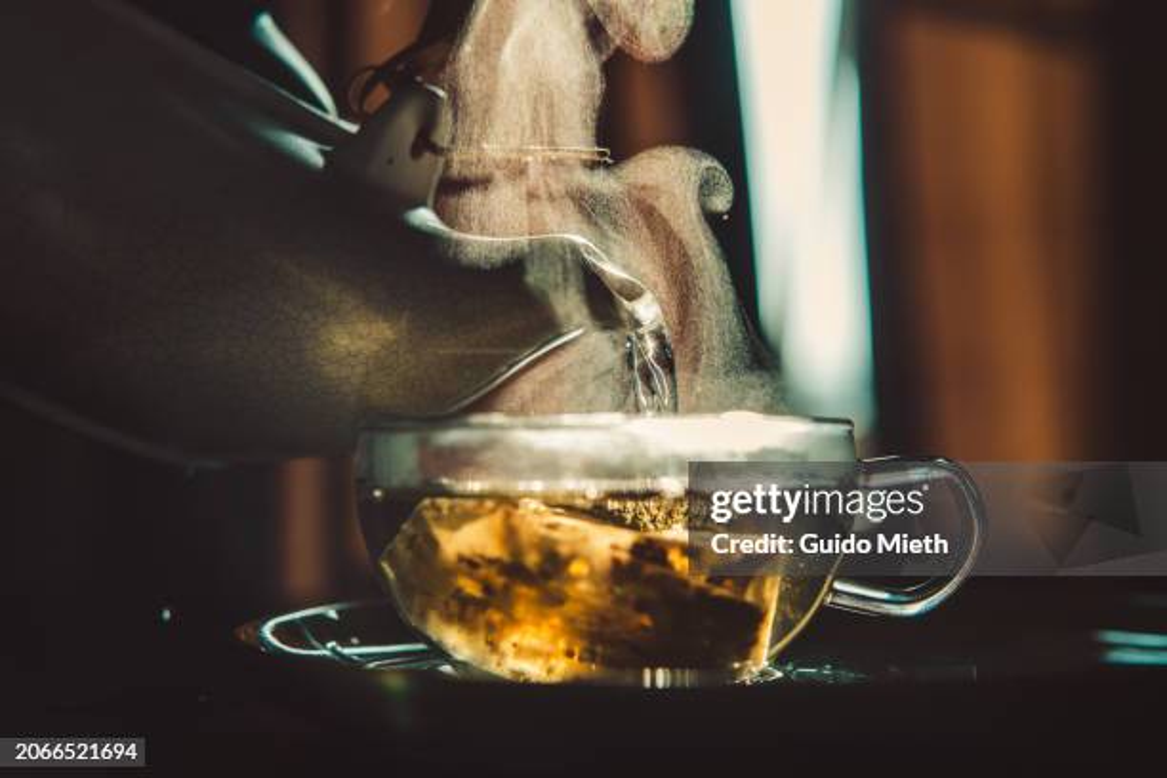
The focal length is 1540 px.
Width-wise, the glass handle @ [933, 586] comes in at 28 mm.
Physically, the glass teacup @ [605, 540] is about 116 mm in length.
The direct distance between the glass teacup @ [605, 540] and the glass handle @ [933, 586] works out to 74 mm.
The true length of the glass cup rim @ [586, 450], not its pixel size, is 95 mm.
